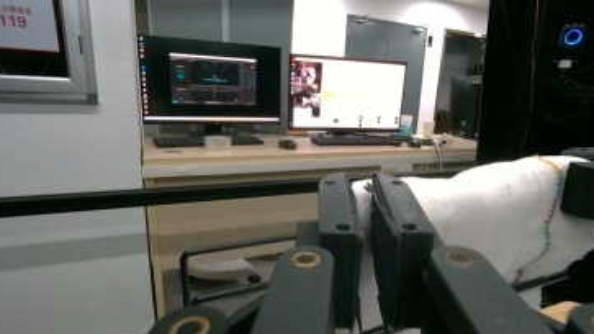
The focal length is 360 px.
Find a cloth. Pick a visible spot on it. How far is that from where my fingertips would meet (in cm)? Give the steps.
Where the fingertips would meet: pixel (353, 207), depth ≈ 11.4 cm
Cloth: pixel (491, 207), depth ≈ 14.7 cm
Ahead = object depth − fingertip depth = 14.7 − 11.4 = 3.3 cm
Right of the fingertips ≈ 6.1 cm
Down from the fingertips ≈ 0.2 cm
Straight-line distance = √(ahead² + right² + down²) = √(3.3² + 6.1² + 0.2²) = 6.9 cm
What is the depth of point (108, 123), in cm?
107.7
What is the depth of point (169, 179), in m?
1.194
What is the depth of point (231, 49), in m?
1.582
